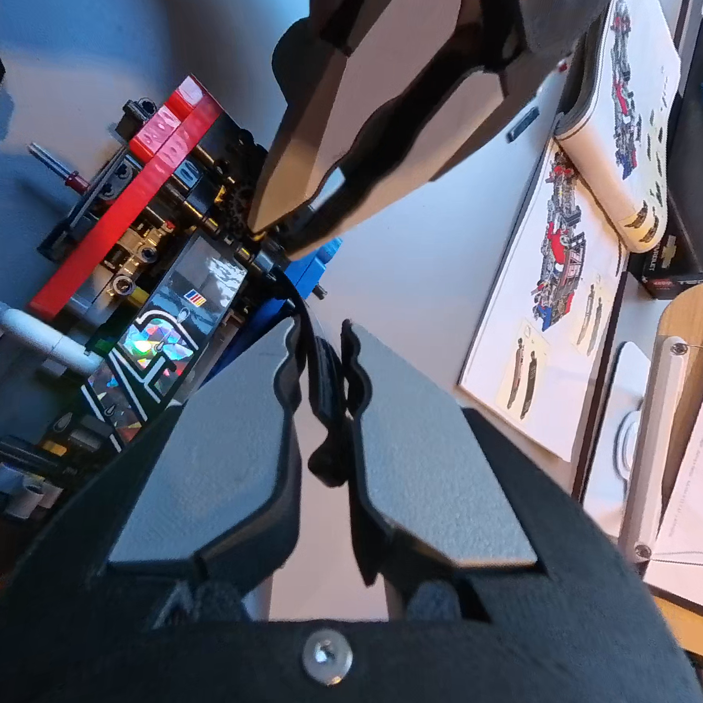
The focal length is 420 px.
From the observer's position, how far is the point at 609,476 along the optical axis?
1.701 ft

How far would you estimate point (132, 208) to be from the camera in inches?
5.41

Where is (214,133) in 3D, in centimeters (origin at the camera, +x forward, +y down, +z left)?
(15.6, -8.1, 5.2)

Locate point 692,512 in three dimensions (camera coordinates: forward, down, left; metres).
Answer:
(0.400, 0.148, -0.306)

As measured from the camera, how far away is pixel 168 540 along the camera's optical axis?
0.209 ft

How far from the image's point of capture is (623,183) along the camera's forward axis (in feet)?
1.394

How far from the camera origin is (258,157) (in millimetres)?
168

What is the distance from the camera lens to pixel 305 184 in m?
0.147

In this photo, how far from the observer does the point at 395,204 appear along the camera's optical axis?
0.287 meters

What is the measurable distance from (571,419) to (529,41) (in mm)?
381

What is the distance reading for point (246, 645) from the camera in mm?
49

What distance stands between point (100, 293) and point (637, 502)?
0.475 metres

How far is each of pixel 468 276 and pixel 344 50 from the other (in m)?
0.235

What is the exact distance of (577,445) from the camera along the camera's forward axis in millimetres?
472

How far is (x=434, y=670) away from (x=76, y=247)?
0.155 metres

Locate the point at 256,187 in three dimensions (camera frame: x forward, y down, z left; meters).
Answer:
(0.162, -0.063, 0.038)
